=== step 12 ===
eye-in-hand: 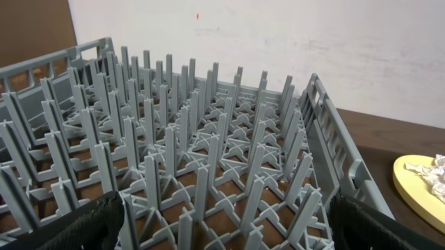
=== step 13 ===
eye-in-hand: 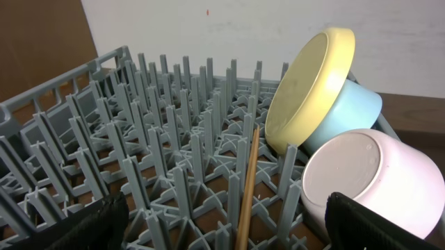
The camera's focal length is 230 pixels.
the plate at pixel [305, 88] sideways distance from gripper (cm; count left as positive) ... -9
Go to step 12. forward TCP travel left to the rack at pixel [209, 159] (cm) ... 16
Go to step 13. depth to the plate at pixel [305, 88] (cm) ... 25
